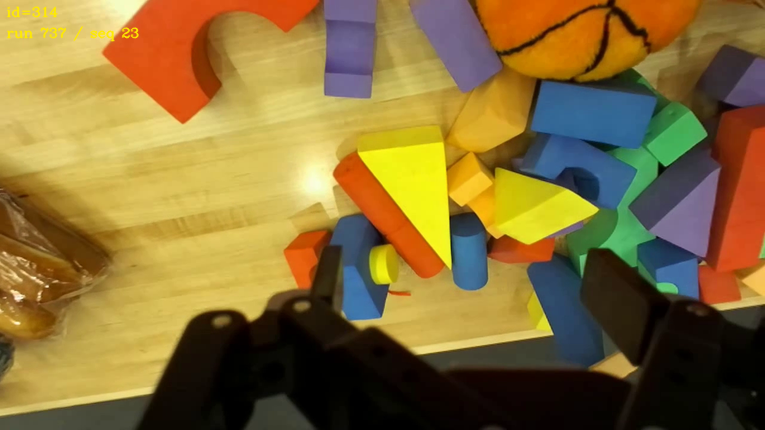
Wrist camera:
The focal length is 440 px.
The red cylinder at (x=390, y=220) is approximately 3.1 cm in width.
